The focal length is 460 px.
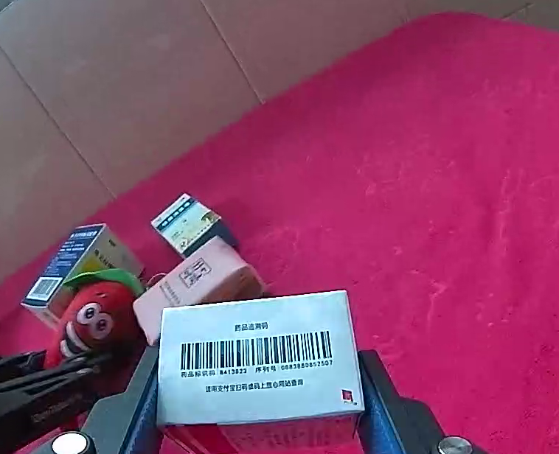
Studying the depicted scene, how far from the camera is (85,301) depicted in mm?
271

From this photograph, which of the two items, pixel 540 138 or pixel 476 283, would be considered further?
pixel 540 138

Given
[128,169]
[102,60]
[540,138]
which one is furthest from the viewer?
[128,169]

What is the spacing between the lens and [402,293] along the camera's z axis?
0.748ft

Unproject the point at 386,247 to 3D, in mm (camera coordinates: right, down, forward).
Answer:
(62, 12, 257)

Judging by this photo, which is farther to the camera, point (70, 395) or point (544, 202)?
point (544, 202)

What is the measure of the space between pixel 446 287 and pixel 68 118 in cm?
40.9

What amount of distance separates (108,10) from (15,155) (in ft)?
0.624

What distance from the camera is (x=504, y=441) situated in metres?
0.149

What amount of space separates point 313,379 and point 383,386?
16 millimetres

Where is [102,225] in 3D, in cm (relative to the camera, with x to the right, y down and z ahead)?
(-13.3, -0.1, 32.4)

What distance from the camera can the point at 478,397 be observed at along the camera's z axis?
168mm

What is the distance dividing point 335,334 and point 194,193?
32.7cm

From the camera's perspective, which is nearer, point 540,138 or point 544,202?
point 544,202

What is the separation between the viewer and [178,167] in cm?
47.8

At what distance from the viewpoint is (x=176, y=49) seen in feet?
1.441

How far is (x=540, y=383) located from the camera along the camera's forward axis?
0.158m

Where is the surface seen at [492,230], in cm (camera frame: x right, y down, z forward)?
(11.6, 0.1, 22.7)

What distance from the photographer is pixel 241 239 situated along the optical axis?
1.078 feet

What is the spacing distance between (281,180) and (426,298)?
17.6 centimetres

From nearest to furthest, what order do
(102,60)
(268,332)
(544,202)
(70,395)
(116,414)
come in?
(116,414) < (268,332) < (70,395) < (544,202) < (102,60)

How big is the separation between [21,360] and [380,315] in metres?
0.223

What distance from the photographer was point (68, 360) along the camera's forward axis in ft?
0.825
